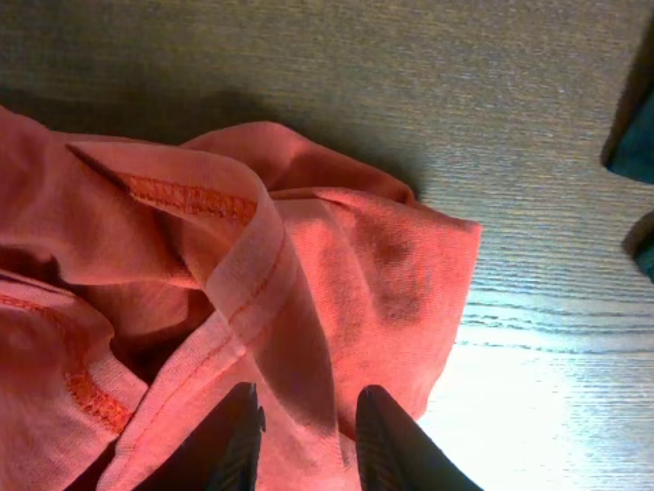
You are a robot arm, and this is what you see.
In the left-right direction, the cloth at x=117, y=274 is displaced from the claw by 4.8 centimeters left.
In the camera picture, the vertical way to aim at the cloth at x=117, y=274 is up.
